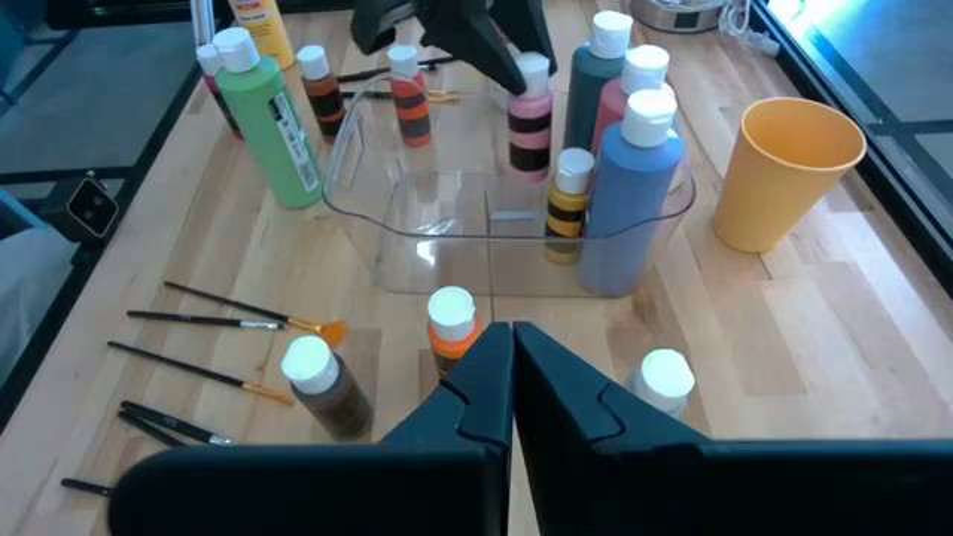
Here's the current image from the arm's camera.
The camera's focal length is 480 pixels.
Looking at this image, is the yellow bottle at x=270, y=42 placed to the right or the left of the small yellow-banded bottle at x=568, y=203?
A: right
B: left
B
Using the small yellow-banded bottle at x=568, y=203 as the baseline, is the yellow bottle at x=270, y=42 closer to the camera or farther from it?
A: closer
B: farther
B
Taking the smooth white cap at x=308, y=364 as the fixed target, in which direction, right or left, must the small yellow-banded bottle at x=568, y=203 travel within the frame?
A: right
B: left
B
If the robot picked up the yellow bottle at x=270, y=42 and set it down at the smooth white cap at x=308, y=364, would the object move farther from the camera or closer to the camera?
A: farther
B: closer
B
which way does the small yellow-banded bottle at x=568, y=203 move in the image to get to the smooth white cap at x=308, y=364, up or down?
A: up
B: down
B
